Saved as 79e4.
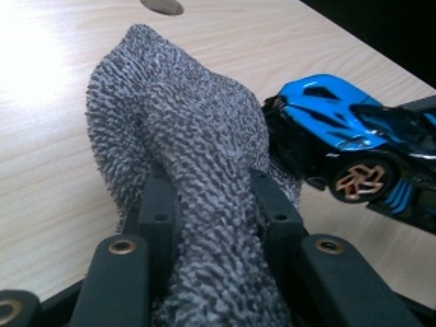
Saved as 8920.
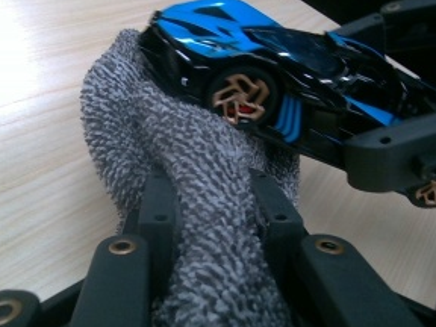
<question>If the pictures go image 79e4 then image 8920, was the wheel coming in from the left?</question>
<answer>no</answer>
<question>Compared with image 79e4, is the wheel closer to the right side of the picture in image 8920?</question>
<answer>no</answer>
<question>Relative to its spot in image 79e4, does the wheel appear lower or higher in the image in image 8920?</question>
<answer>higher</answer>
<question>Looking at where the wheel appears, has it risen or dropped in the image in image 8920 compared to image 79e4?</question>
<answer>risen</answer>
